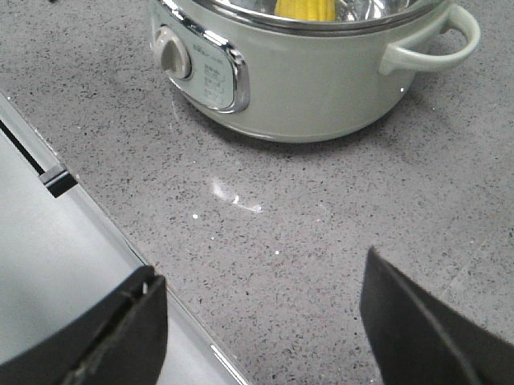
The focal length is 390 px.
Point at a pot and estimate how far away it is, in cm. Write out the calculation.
Location: (275, 78)
Opposite edges: (164, 71), (436, 71)
Apparent size = 436 − 164 = 272 px
Actual size ≈ 20.3 cm
Depth = focal length × actual size ÷ apparent size = 390 × 20.3 ÷ 272 = 29.1 cm
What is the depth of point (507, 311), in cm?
30.0
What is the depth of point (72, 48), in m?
0.41
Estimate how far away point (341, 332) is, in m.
0.29
